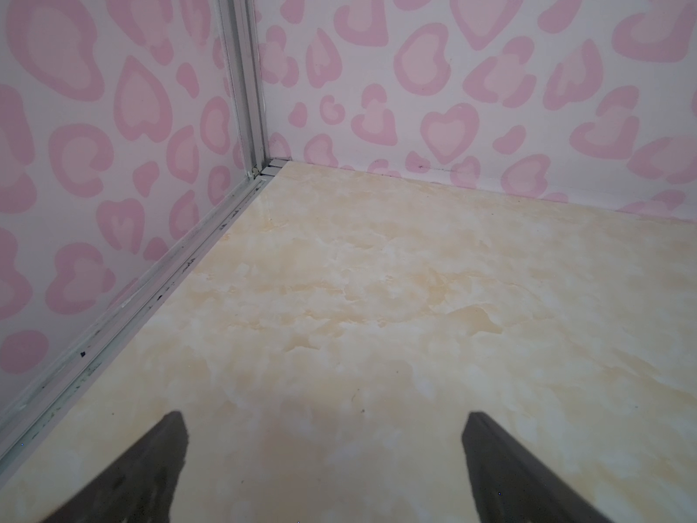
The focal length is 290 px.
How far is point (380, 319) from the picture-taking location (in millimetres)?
254

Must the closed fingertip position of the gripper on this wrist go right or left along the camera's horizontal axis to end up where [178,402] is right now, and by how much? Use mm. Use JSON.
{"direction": "left", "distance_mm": 110}

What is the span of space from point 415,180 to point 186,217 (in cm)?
32.2

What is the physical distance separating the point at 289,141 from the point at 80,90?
282 millimetres

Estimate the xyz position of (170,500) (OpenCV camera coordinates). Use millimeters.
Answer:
(-52, 65, 81)

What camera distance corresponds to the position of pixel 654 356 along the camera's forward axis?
0.812 feet

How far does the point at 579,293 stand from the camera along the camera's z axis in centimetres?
29.0

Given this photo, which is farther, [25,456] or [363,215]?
[363,215]

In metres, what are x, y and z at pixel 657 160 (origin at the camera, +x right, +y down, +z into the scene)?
(0.371, -0.114, 0.385)

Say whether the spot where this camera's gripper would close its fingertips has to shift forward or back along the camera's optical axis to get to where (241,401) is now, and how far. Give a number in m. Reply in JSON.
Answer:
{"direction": "forward", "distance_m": 0.103}

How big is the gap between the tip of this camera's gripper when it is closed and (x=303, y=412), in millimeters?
113

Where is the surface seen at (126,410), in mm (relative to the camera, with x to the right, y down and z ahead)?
(-151, 95, 187)

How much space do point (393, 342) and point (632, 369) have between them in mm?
177

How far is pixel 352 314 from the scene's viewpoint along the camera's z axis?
0.256 metres

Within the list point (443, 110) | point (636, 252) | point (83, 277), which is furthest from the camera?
point (443, 110)

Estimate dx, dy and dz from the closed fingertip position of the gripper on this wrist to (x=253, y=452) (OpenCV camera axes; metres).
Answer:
(-0.051, 0.060, 0.082)

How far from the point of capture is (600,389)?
8.84 inches

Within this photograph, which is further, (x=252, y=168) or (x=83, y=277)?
(x=252, y=168)

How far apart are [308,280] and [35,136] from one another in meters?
0.242

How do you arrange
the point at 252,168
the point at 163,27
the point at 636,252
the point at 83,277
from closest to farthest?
the point at 83,277
the point at 163,27
the point at 636,252
the point at 252,168

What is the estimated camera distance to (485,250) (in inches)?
12.88

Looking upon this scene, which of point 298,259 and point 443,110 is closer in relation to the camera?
point 298,259

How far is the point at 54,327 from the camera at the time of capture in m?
0.244

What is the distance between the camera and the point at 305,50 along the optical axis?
0.393 metres

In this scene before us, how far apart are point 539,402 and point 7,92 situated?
42.6 centimetres

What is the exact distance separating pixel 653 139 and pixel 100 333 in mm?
645

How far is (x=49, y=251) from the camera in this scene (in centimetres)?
23.1
